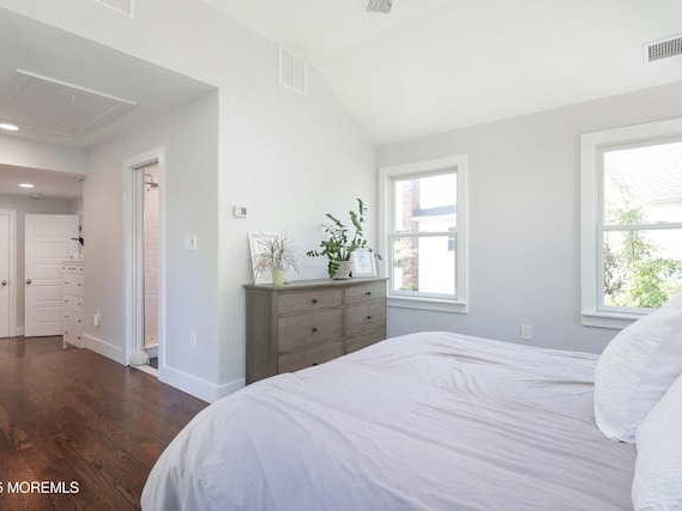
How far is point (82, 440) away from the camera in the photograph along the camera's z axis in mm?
2315

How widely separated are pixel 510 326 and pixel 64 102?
171 inches

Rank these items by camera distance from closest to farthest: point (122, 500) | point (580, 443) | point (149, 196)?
point (580, 443) < point (122, 500) < point (149, 196)

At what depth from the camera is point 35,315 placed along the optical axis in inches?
224

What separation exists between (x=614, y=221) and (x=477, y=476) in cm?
315

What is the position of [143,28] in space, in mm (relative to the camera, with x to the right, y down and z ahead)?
(-1294, -1491, 2489)

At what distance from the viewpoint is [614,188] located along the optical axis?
3.15m

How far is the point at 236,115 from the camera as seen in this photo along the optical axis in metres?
3.03

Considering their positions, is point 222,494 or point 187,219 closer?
point 222,494

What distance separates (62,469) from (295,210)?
2.41 m

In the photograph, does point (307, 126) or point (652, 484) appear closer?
point (652, 484)

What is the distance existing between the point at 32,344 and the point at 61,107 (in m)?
3.65

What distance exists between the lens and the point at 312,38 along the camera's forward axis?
3.32 metres

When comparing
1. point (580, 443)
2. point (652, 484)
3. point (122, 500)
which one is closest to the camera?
point (652, 484)

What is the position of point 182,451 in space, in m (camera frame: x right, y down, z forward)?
(-0.46, 0.57, 1.10)

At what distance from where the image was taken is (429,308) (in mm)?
4007

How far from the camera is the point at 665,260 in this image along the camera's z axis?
296 cm

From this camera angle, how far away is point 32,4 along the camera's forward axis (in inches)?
81.9

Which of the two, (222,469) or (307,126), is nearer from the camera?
(222,469)

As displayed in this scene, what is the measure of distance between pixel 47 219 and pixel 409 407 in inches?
264

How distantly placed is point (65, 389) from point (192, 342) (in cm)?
115

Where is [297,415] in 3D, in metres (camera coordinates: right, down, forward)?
(-0.12, 0.46, 1.09)

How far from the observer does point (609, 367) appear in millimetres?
1108
